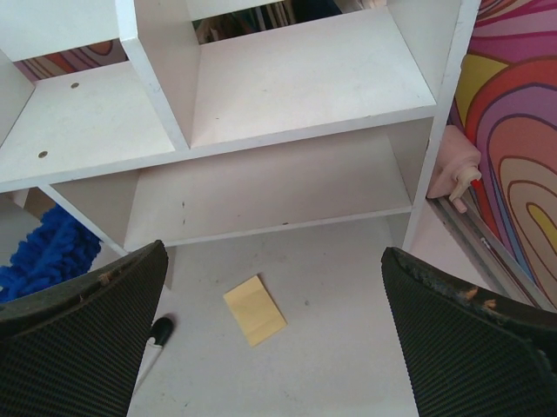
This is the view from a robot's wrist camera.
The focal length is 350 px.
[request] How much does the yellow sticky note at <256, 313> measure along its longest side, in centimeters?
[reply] ~7.5 centimetres
